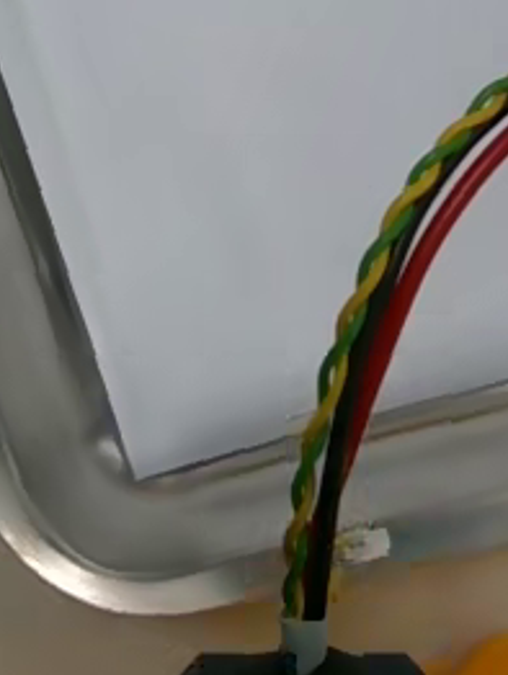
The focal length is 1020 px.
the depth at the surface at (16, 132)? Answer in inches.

Approximately 9 in.

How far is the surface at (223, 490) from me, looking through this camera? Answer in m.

It's about 0.25 m away.

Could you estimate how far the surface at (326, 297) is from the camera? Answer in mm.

Somewhere near 236 mm.

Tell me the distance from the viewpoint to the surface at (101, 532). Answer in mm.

239 mm.

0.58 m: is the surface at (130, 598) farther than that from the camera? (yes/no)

no

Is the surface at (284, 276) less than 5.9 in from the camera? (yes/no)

no

